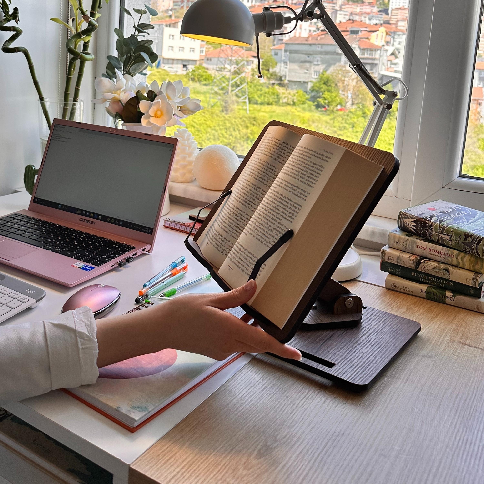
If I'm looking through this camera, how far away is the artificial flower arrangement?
146.1 cm
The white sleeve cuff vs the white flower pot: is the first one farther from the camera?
No
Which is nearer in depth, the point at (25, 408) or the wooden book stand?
The point at (25, 408)
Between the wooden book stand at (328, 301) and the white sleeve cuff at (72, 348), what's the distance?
37.8 cm
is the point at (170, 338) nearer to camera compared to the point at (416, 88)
Yes
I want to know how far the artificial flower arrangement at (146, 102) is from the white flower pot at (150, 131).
7.0 cm
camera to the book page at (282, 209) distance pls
94.8 cm
